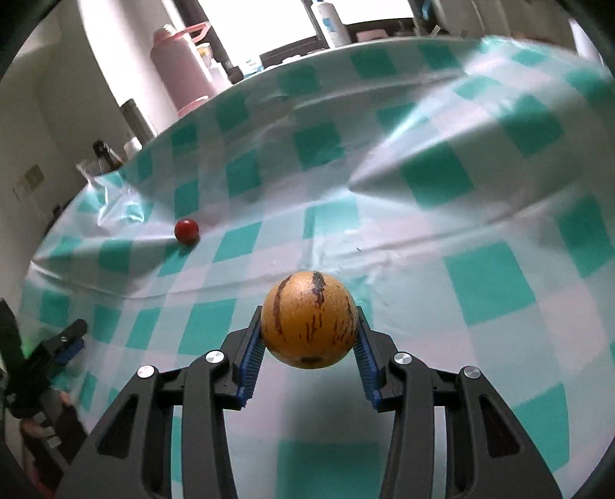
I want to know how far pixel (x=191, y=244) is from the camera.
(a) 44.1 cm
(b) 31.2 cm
b
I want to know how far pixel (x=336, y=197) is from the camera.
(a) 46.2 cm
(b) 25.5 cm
b
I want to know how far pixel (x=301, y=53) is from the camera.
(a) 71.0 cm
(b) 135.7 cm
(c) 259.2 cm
a
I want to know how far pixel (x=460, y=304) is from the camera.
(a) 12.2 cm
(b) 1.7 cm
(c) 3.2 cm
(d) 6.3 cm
a
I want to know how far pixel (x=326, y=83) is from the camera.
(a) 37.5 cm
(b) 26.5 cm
b
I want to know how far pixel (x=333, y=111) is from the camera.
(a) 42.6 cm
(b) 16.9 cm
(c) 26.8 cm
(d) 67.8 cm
c
